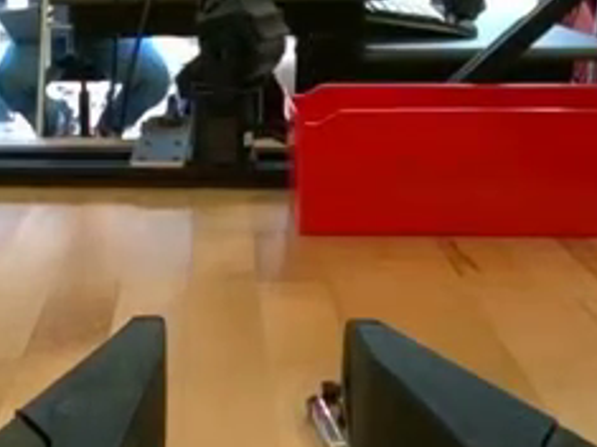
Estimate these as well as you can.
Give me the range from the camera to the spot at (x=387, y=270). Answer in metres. about 0.591 m
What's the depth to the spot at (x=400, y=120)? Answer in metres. about 0.610 m
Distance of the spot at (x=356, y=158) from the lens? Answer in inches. about 24.3 in
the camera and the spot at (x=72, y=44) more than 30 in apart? yes
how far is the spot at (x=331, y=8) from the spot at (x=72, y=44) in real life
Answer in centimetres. about 35.5 cm
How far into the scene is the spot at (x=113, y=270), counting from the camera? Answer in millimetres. about 571 mm
